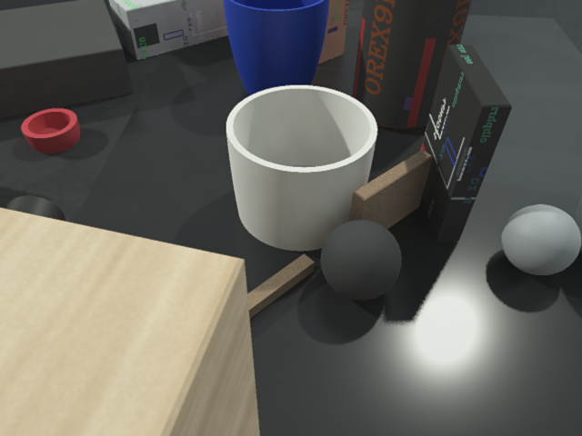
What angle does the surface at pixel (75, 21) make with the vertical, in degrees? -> Approximately 90 deg.
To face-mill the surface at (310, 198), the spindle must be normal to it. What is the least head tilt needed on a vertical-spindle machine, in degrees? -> Approximately 89 deg.
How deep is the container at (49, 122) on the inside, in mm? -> Approximately 12mm.
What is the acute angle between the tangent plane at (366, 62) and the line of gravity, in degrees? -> Approximately 0 deg.
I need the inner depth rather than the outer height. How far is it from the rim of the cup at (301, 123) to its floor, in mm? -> Approximately 59mm.
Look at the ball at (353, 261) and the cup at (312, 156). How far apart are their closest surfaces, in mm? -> Approximately 9mm.
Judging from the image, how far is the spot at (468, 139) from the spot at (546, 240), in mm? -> Approximately 68mm.
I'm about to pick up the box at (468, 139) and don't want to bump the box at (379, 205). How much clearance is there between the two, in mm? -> Approximately 4mm.
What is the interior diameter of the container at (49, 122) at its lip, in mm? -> Approximately 30mm.
